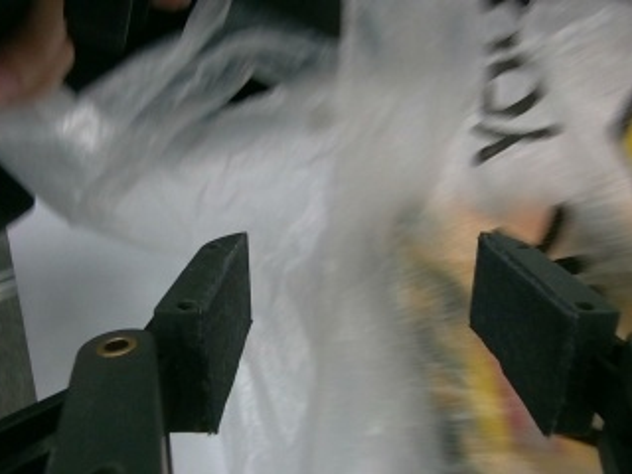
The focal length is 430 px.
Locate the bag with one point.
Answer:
[382, 178]

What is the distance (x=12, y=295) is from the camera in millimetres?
1083

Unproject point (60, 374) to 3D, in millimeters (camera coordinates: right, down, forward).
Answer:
(-126, 68, 212)

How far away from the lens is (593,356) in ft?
0.231

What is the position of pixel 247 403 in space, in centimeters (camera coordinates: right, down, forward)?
(-3.2, 7.8, 20.1)

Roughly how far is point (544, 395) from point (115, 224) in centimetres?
27.8

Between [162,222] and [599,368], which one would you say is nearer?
[599,368]

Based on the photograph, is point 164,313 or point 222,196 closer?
point 164,313

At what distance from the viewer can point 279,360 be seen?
0.704 feet

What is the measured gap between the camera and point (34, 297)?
24.7cm

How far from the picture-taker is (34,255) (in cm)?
27.1

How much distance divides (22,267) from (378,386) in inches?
8.78

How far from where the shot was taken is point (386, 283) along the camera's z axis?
23.9cm

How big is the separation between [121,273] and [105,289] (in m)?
0.013

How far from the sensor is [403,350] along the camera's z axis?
0.215 meters

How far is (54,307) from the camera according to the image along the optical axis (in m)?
0.241

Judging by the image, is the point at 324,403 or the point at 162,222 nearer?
the point at 324,403

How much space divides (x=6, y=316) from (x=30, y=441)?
120.9 centimetres
